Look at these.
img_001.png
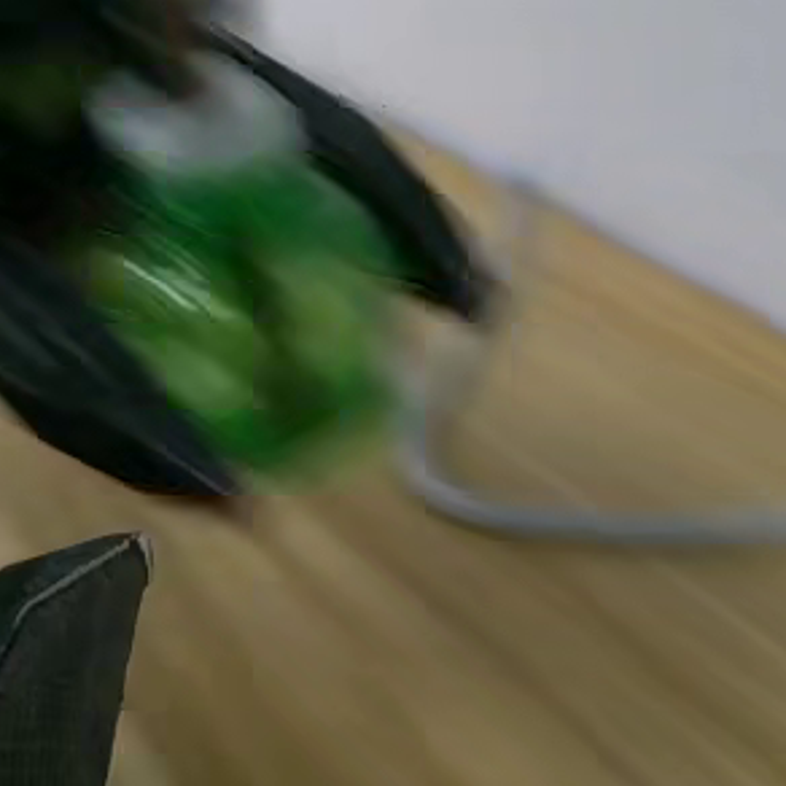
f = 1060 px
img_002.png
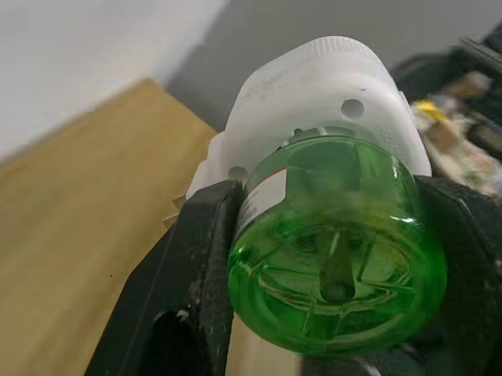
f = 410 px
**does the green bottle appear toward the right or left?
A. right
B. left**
A

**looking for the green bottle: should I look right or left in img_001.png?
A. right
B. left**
B

